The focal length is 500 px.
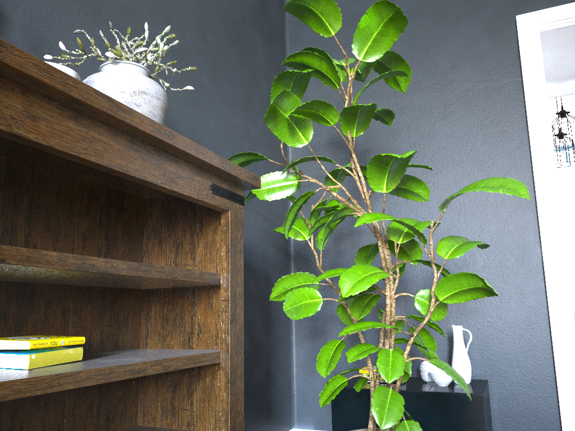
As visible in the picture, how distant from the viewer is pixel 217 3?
2.47 metres

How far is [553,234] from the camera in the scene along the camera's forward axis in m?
2.44

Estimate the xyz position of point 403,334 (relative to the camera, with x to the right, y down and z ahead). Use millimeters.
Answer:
(626, 598, 2686)

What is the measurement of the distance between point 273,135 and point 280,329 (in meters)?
1.13

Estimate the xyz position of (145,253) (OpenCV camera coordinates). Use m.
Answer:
(-0.49, 0.11, 1.72)

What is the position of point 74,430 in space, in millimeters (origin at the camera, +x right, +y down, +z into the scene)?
(-596, 580, 1396)

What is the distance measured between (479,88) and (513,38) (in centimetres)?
32

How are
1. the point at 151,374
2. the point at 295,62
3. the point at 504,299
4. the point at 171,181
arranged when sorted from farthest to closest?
the point at 504,299 > the point at 295,62 > the point at 171,181 > the point at 151,374

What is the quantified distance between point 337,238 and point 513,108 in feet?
3.86

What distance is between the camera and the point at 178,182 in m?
1.31

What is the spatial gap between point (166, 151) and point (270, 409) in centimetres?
178

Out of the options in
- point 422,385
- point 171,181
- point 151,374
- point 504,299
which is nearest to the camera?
point 151,374

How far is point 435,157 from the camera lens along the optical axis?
277 cm

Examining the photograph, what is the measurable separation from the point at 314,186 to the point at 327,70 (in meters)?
1.18

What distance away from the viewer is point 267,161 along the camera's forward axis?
2839 mm

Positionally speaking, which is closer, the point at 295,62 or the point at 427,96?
the point at 295,62

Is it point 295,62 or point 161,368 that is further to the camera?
point 295,62

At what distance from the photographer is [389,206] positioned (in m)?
2.83

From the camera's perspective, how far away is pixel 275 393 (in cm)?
268

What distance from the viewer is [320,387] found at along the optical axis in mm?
2824

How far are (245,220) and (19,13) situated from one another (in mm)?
1377

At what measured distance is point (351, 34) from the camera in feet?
10.2

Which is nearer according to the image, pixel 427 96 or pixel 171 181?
pixel 171 181
